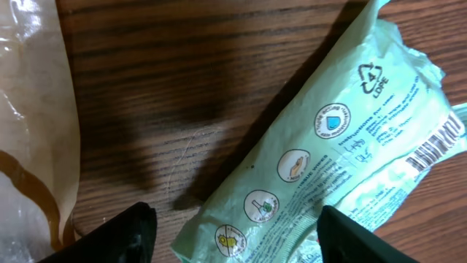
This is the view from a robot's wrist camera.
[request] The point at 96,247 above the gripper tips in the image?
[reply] nope
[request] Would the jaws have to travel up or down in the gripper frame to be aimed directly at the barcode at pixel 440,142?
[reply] up
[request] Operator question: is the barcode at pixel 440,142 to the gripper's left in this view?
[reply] nope
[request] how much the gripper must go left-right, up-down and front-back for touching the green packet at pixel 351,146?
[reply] right by 4.3 cm, up by 3.0 cm, forward by 0.3 cm
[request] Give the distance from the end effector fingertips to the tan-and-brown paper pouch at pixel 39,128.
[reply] 7.5 cm
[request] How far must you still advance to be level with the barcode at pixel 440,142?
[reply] 0.7 cm
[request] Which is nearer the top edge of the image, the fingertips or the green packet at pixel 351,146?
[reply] the green packet at pixel 351,146
